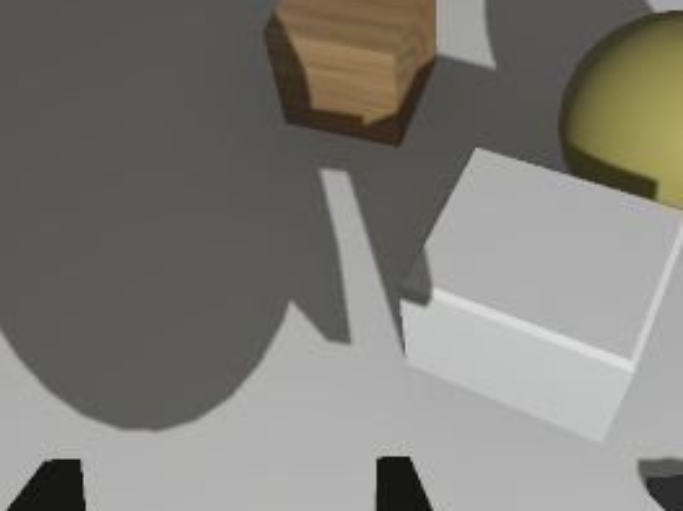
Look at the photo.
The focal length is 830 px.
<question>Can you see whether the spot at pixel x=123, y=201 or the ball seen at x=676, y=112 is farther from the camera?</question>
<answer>the spot at pixel x=123, y=201</answer>
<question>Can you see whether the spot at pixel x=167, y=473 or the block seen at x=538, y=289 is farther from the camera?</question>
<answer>the spot at pixel x=167, y=473</answer>
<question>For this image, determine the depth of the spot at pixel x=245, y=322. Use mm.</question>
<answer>181 mm</answer>
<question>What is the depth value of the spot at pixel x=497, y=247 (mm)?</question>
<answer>143 mm</answer>
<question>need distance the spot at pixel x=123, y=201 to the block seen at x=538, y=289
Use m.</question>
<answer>0.110 m</answer>
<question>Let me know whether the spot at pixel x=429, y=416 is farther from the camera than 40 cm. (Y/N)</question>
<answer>N</answer>
